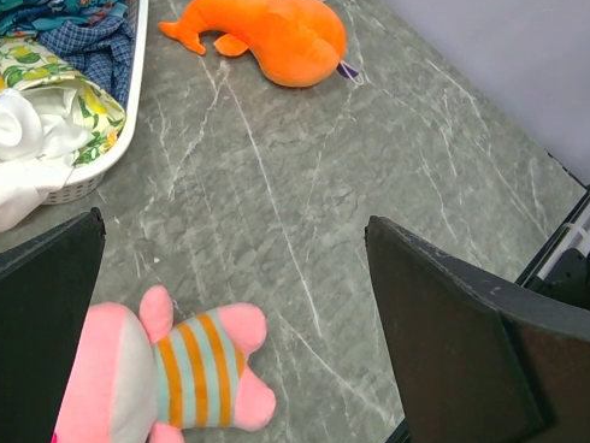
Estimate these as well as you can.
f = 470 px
[request] Would the pink toy have to move leftward in the picture to reach its centre?
[reply] No.
[request] Relative to the pink toy, is a leftward gripper move in the camera view a move away from or toward it?
[reply] Toward.
